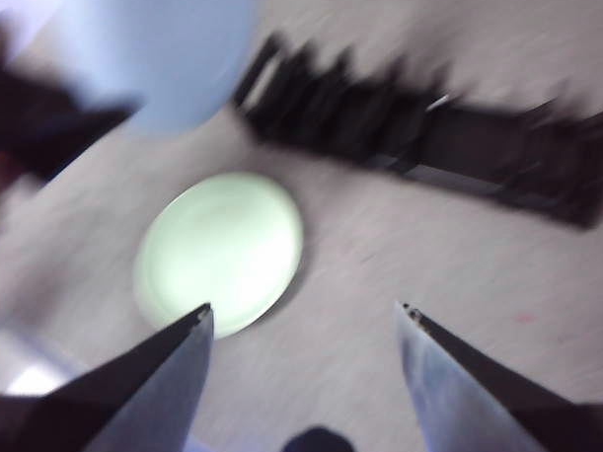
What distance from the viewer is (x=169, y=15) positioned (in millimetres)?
312

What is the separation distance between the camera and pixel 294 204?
0.538 m

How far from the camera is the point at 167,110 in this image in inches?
13.54

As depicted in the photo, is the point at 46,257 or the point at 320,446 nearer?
the point at 320,446

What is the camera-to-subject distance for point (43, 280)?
60.2cm

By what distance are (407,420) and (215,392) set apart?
0.198m

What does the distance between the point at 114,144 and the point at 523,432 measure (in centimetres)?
69.5

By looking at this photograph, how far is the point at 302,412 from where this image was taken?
436mm

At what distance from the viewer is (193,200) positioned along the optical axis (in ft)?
1.842

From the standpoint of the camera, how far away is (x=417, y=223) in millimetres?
479

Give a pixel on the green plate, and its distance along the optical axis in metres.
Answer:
[221,250], 0.538 metres

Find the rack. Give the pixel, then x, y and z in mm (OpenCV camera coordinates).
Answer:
(433, 131), at (152, -109, 510)

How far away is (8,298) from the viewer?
608 mm

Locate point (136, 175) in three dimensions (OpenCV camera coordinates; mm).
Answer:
(-232, -72, 635)

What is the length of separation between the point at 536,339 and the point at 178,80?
376 mm

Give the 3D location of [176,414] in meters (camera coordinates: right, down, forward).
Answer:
(-0.028, 0.043, 0.102)

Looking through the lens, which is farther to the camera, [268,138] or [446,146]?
[268,138]

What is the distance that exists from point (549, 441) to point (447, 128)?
18.90 inches
